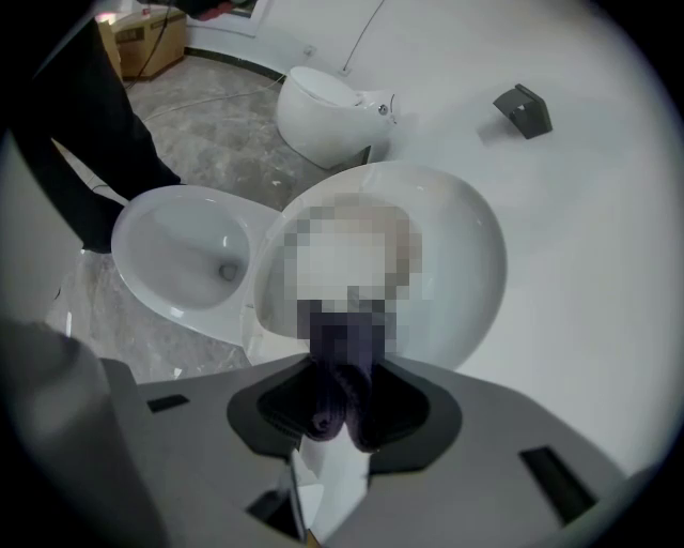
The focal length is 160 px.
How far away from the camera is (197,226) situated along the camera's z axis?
0.366 metres

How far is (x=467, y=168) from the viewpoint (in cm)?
41.5

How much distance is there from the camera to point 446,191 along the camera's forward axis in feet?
0.457

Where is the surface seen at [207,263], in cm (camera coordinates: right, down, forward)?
(-50.8, -4.2, 49.2)

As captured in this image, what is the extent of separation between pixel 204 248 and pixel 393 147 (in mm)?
1192

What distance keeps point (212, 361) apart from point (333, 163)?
4.333 feet

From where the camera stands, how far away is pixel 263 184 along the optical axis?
0.791m

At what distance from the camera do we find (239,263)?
1.802 ft

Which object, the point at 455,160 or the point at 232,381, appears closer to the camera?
the point at 232,381

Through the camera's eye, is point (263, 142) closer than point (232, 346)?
No

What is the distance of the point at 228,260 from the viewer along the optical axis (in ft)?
1.784

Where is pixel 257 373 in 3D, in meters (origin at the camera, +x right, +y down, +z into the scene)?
(-0.045, 0.049, 0.069)

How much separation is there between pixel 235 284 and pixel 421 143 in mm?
1079

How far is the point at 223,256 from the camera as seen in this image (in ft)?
1.706

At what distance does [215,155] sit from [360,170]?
3.336 feet

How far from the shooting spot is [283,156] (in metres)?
0.868

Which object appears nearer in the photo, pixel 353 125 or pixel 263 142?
pixel 353 125

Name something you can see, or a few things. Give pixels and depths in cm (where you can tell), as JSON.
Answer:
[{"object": "raised toilet seat", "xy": [469, 248]}, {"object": "dark cloth", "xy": [340, 377], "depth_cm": 8.3}]
